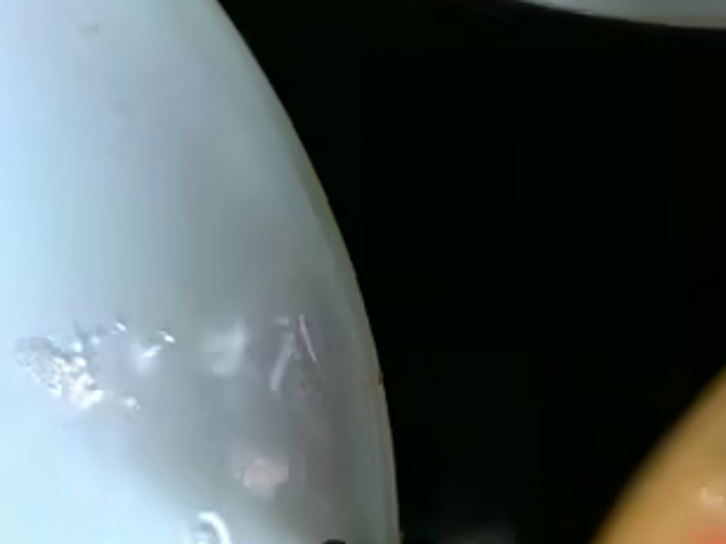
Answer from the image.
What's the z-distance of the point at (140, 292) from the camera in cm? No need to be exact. Around 11 cm
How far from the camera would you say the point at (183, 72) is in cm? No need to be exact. Around 10 cm
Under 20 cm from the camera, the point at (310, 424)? Yes
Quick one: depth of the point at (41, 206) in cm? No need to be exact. Around 11 cm
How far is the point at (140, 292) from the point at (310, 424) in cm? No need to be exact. Around 3 cm
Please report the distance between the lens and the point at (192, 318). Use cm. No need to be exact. Around 10 cm
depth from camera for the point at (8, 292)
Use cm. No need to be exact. Around 11 cm
